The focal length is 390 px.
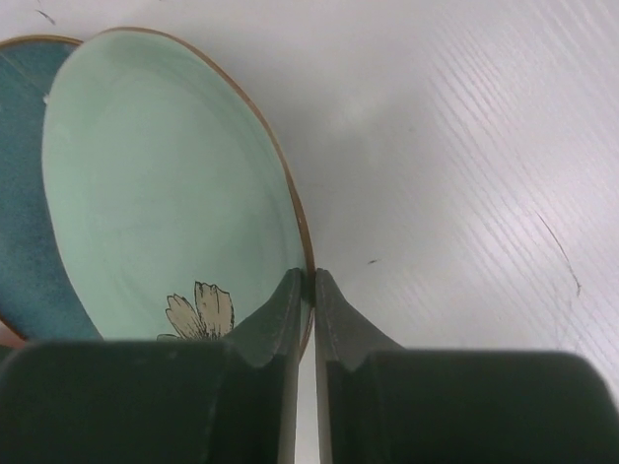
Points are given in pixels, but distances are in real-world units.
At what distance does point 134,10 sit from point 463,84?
0.183 meters

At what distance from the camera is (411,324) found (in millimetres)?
226

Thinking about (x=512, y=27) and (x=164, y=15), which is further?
(x=164, y=15)

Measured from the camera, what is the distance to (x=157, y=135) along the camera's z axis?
0.681 feet

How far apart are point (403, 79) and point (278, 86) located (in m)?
0.065

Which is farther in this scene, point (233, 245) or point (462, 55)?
point (233, 245)

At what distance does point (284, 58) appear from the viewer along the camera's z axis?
0.202 metres

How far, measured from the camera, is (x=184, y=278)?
231mm

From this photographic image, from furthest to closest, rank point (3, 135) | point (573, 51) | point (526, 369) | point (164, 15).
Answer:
1. point (3, 135)
2. point (164, 15)
3. point (573, 51)
4. point (526, 369)

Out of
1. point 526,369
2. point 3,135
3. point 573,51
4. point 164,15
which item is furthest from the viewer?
point 3,135

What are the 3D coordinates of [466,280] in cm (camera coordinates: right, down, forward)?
(8.7, 2.7, 21.1)

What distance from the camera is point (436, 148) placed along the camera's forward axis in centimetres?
19.6

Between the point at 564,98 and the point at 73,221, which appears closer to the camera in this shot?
the point at 564,98

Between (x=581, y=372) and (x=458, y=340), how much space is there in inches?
8.06

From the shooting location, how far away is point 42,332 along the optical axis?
0.274 metres

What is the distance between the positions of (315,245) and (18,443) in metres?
0.199

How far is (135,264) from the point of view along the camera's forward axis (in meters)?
0.242

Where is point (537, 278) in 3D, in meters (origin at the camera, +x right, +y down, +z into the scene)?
(0.121, 0.025, 0.201)

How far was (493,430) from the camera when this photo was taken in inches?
1.16

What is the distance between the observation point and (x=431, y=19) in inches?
7.13

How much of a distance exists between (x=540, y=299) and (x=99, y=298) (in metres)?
0.270

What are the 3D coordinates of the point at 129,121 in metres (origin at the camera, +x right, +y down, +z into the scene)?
(-0.098, -0.060, 0.209)

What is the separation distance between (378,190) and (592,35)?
4.56 inches
